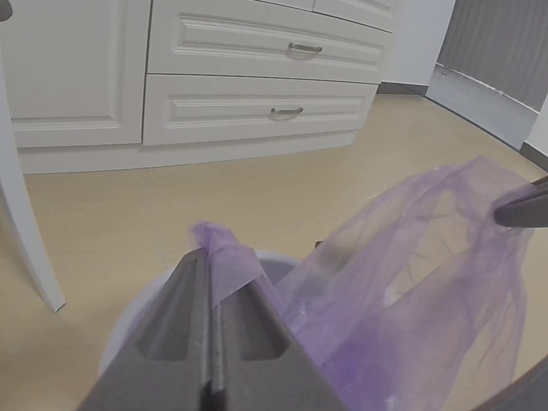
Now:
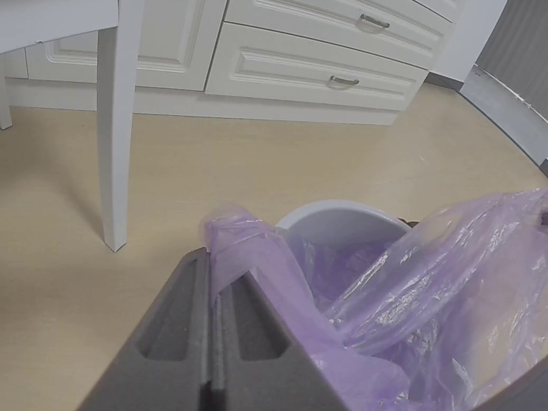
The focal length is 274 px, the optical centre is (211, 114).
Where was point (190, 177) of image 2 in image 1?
[132, 231]
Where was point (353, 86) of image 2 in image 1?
[298, 115]
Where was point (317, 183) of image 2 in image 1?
[268, 220]
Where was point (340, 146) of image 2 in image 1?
[294, 176]
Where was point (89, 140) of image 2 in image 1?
[34, 203]
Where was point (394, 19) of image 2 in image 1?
[326, 42]
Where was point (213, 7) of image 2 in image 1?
[133, 62]
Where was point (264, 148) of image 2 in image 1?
[211, 191]
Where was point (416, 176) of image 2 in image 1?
[380, 193]
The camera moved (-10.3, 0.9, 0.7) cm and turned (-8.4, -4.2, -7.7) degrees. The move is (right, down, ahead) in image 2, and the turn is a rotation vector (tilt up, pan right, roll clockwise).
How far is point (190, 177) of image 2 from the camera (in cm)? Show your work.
In image 1: (132, 231)
Lens distortion: too large to triangulate
Estimated depth ≈ 54.6 cm
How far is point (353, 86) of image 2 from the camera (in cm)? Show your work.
In image 1: (298, 115)
Lens distortion: too large to triangulate
Estimated depth ≈ 76.7 cm
